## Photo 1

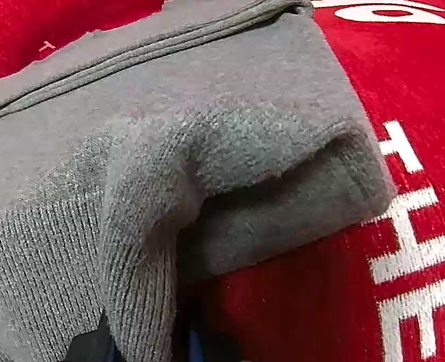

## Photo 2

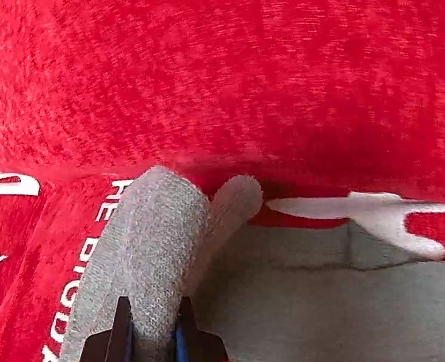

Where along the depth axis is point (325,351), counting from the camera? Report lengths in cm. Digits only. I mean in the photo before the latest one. 10.1
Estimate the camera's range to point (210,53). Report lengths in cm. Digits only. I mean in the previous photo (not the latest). 23.0
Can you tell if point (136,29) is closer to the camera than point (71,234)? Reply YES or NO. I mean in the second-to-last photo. NO
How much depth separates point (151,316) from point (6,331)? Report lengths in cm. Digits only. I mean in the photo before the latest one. 2.1
